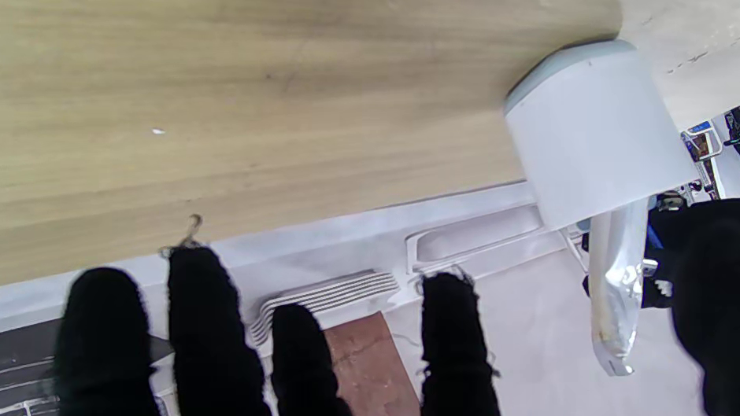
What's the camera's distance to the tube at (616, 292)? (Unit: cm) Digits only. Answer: 26.4
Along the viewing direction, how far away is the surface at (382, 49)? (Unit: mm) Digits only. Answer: 224
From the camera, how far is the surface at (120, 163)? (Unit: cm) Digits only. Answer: 24.3
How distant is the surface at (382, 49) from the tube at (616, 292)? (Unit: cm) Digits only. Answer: 20.3
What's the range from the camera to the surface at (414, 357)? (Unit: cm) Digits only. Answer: 60.0
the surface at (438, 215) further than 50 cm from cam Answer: yes
